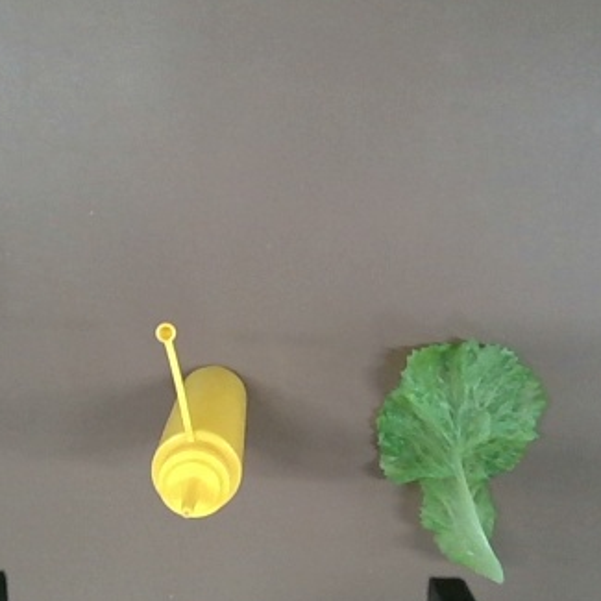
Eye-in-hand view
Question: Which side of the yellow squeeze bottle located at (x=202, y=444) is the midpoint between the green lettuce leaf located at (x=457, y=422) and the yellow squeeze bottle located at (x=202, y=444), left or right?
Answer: right

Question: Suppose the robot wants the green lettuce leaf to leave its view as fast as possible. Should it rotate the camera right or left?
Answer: left

